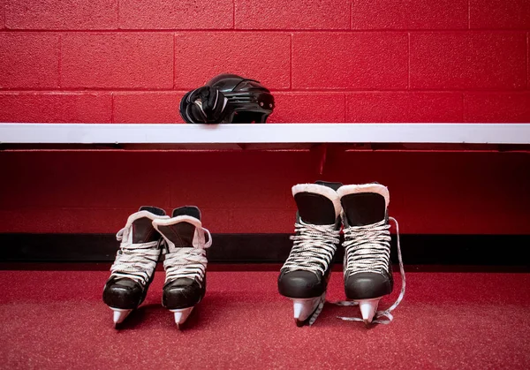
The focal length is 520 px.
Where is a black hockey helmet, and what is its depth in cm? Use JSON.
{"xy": [244, 99], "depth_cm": 130.1}
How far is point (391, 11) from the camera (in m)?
1.598
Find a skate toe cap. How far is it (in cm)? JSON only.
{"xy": [301, 284], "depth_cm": 97.4}
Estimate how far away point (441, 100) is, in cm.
160.6
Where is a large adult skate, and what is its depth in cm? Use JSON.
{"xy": [312, 249], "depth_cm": 105.0}
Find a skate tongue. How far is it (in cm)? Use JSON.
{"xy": [316, 203], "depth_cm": 105.3}
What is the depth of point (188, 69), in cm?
161.1
